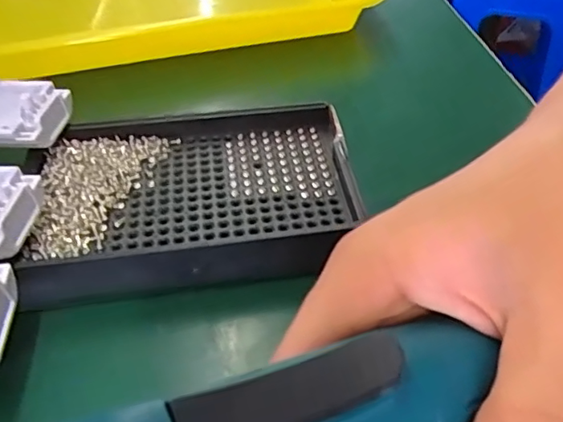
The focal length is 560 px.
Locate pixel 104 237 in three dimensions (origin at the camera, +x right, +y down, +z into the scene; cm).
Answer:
(-6.9, 1.0, 22.7)

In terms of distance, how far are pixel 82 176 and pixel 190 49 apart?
13.9 centimetres

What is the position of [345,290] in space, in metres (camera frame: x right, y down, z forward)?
(0.017, 0.021, 0.148)

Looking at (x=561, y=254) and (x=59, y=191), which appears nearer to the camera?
(x=561, y=254)

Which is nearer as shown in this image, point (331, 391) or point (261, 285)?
point (331, 391)

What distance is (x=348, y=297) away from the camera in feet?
0.482

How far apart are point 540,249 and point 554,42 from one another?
3.619 feet

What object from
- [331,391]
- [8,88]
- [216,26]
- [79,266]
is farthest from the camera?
[216,26]

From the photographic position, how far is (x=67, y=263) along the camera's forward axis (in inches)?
8.07

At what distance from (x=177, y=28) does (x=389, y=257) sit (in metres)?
0.236

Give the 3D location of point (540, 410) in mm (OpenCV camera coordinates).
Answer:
(56, 43, 118)

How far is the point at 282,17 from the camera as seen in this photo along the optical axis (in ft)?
1.125

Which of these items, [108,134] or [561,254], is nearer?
[561,254]

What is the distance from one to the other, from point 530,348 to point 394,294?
3.5cm

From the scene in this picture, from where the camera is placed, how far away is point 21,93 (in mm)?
269

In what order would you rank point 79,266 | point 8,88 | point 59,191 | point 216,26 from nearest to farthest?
point 79,266, point 59,191, point 8,88, point 216,26

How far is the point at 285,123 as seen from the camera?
0.910ft

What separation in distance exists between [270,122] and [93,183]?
0.282 feet

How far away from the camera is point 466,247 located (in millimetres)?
140

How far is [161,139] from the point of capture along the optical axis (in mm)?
268

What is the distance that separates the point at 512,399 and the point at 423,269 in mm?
37

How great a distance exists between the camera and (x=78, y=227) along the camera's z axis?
22.8cm

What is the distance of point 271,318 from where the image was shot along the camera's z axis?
22.5 cm
